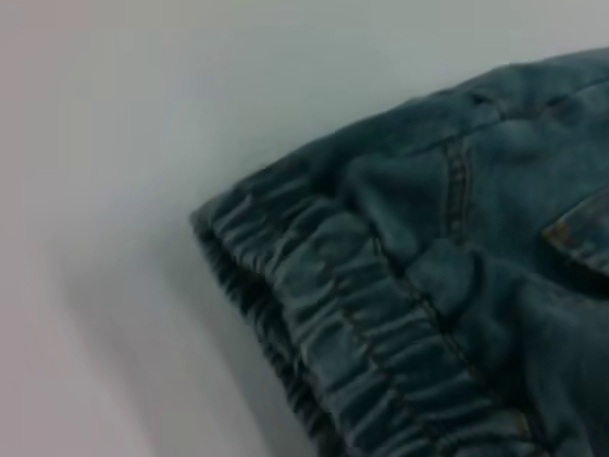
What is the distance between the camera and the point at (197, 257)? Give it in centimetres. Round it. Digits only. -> 23
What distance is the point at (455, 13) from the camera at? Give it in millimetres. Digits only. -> 349
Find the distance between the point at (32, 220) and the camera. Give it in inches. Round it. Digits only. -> 9
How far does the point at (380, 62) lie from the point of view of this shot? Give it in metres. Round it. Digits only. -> 0.31
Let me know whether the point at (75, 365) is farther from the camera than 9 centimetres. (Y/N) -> Y.
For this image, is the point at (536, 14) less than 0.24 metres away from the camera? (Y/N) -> N.
